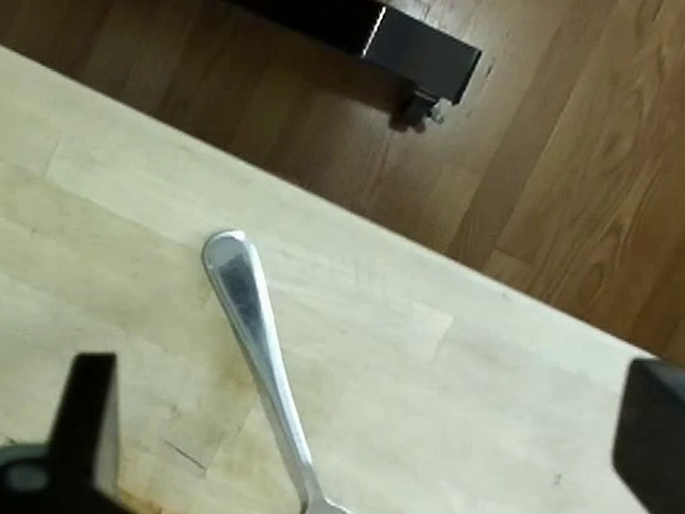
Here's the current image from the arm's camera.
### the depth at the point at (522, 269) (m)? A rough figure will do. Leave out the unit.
1.3

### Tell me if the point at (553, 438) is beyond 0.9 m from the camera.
nope

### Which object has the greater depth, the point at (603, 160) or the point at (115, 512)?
point at (603, 160)

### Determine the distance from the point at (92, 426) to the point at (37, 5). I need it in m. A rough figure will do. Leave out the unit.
1.2

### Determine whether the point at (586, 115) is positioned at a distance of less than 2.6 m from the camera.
yep

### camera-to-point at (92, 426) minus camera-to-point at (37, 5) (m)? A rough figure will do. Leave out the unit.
-1.1

